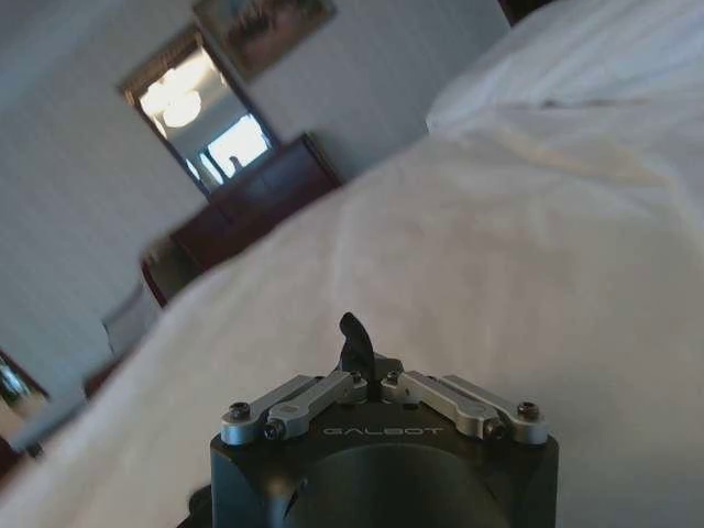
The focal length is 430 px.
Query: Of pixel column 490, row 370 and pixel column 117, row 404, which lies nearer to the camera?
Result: pixel column 490, row 370
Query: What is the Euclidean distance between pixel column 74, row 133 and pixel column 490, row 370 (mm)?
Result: 3729 mm
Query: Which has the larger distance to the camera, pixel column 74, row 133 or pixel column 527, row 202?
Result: pixel column 74, row 133
